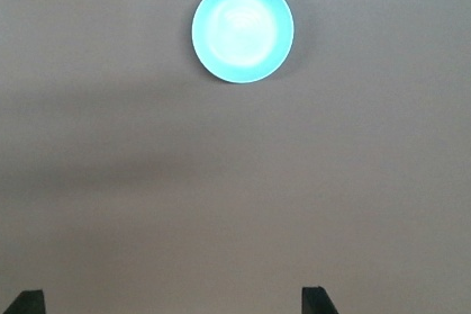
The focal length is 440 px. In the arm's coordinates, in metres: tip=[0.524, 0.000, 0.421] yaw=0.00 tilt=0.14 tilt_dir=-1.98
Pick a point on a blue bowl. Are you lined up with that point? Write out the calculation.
Blue bowl: at (243, 28)
Where the gripper would land: (208, 104)
Offset right in the image ~ 0.045 m
Offset up in the image ~ 0.097 m
Image right, in the arm's axes = (cos(yaw), sin(yaw)) = (cos(0.00), sin(0.00)) = (1.000, 0.000)
Image up, in the arm's axes = (-sin(yaw), cos(yaw)) = (0.000, 1.000)
Move = offset right * image right + offset up * image up = 0.045 * (1.000, 0.000) + 0.097 * (0.000, 1.000) = (0.045, 0.097) m
Goal = tip + move = (0.524, 0.000) + (0.045, 0.097) = (0.569, 0.097) m
Length of the move = sqrt(0.045**2 + 0.097**2) = 0.107 m
Lined up (within 0.02 m)? 0.107 >= 0.02, so no
